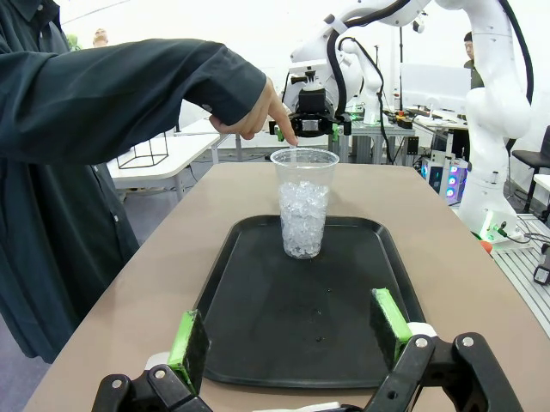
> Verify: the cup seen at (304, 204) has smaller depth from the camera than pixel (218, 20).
yes
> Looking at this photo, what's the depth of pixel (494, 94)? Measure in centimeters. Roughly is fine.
Close to 54 cm.
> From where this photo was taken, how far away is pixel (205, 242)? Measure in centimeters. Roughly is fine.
Close to 51 cm.
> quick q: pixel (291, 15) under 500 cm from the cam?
yes
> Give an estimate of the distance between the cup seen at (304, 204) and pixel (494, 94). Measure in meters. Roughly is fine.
Somewhere around 0.54 m.
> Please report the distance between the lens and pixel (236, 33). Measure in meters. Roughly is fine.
Somewhere near 2.98 m.
